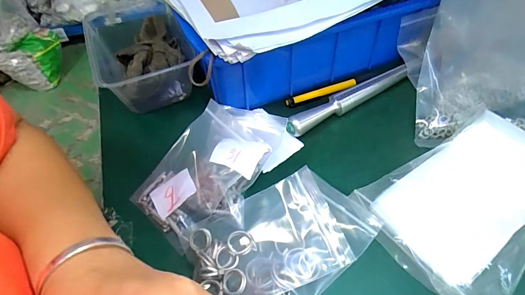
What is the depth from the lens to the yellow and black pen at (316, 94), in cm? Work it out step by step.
Opposite edges: (285, 104), (355, 80)
True span across the view ≈ 8.7 cm
Span in the image = sqrt((355 - 285)^2 + (104 - 80)^2) = 74 px
Focal length ≈ 320 px
Distance from the camera = focal length * true span / span in the image = 320 * 8.7 / 74 = 37.6 cm
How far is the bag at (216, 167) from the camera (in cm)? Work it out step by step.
Opposite edges: (284, 117), (170, 244)
True span across the view ≈ 15.8 cm
Span in the image = sqrt((284 - 170)^2 + (244 - 117)^2) = 171 px
Distance from the camera = focal length * true span / span in the image = 320 * 15.8 / 171 = 29.6 cm
